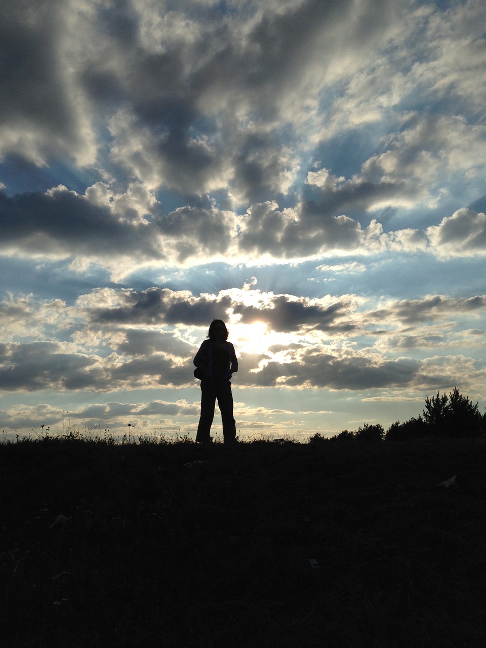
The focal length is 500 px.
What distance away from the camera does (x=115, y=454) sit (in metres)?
8.71

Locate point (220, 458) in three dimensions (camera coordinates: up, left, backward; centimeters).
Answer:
(-221, 36, -827)

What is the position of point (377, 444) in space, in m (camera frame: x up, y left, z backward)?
(-2.39, -2.68, -10.01)

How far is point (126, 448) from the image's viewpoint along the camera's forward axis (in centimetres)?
916

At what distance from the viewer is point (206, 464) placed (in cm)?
801

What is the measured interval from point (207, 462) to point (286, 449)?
1.62m

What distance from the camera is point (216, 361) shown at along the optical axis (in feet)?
38.8

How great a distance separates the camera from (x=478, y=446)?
9047mm

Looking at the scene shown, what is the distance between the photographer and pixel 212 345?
11.9m

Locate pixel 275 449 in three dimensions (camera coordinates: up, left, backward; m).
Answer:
(-2.26, -0.58, -9.09)

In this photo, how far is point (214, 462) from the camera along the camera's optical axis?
26.5ft

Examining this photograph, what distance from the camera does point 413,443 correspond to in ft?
31.6

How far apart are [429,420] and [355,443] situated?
794cm

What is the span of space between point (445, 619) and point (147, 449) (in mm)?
5585

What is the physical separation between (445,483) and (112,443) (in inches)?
244

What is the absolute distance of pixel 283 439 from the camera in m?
11.1
